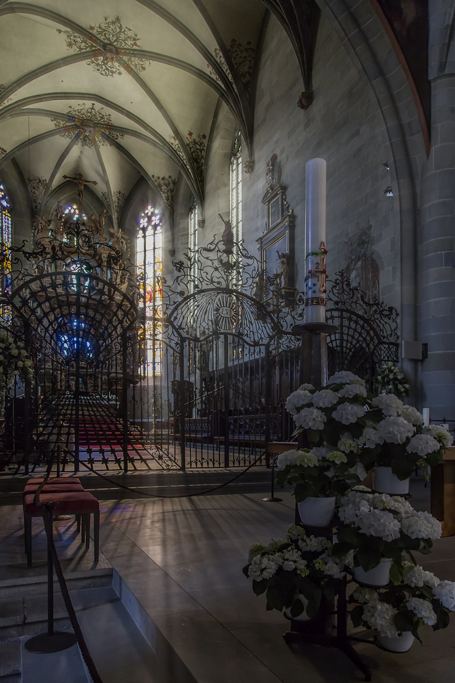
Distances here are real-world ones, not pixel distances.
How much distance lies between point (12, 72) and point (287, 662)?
18060 millimetres

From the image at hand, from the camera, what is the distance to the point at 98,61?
53.8 feet

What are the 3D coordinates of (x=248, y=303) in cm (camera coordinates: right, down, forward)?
(34, -62, 866)

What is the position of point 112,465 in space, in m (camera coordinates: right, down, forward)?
(-1.98, 2.13, 9.00)

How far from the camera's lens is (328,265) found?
35.4 feet

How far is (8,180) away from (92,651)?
22.0 m

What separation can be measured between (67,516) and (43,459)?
9.04 ft

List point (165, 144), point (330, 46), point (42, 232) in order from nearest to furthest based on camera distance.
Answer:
point (330, 46)
point (42, 232)
point (165, 144)

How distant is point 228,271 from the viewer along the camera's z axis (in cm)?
832

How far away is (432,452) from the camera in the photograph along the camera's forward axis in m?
2.15

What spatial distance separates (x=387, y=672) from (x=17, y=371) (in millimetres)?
6033

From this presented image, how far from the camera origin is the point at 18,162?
836 inches

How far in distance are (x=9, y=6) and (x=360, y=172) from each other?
1023 centimetres

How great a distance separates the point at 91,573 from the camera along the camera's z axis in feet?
11.0

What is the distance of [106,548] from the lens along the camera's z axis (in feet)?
13.0

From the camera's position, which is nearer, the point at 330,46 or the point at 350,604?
the point at 350,604

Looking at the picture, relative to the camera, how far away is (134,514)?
545 centimetres

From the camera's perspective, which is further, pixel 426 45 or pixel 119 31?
pixel 119 31

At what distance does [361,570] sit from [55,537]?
310 centimetres

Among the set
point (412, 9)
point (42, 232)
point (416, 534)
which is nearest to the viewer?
point (416, 534)

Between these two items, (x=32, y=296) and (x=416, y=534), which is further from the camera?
(x=32, y=296)

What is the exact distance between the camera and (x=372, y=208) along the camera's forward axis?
9.45 metres

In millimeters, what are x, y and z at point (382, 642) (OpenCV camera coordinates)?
(642, 1246, 2168)
